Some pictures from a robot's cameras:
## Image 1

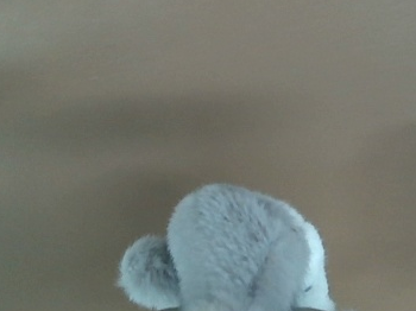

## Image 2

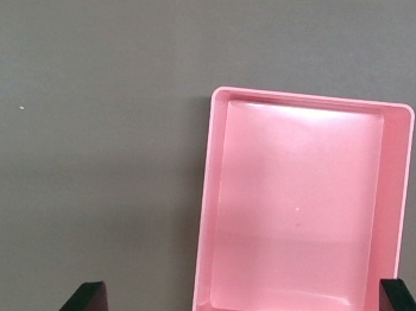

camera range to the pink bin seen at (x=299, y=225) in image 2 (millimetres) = 643
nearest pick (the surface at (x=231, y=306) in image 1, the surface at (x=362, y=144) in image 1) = surface at (x=231, y=306) in image 1
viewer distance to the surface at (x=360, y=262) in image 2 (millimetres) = 637
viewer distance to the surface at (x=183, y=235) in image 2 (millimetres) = 664
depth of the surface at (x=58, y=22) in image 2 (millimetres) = 656
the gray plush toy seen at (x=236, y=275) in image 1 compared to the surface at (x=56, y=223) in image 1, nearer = gray plush toy seen at (x=236, y=275) in image 1
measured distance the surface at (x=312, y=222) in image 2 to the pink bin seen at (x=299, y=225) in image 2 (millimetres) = 19
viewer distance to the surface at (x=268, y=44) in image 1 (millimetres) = 297
